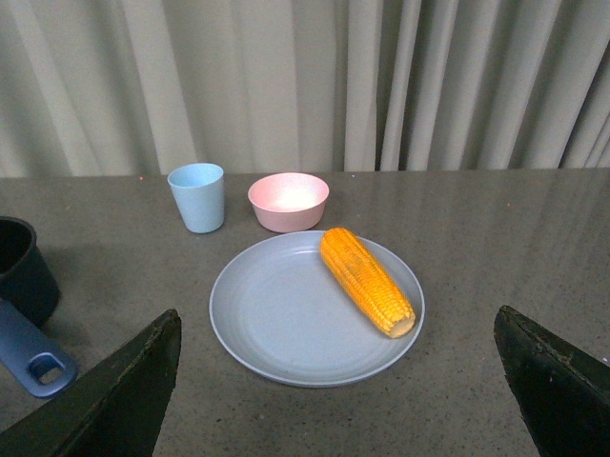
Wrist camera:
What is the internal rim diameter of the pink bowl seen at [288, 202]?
107 mm

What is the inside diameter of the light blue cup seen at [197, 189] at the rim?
70 mm

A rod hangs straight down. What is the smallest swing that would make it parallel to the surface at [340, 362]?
89°

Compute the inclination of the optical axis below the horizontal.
33°

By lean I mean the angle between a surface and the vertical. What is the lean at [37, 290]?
5°

